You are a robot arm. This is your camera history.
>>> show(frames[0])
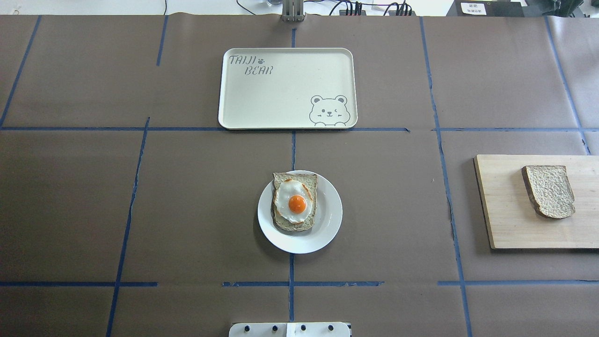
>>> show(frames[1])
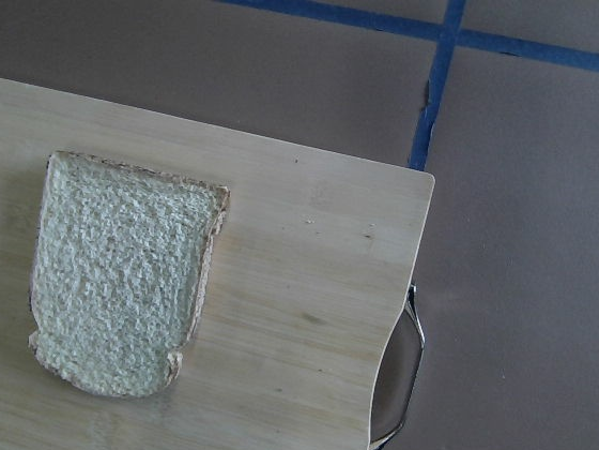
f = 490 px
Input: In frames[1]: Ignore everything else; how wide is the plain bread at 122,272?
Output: 10.7 cm
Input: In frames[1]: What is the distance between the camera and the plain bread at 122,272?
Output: 30.0 cm
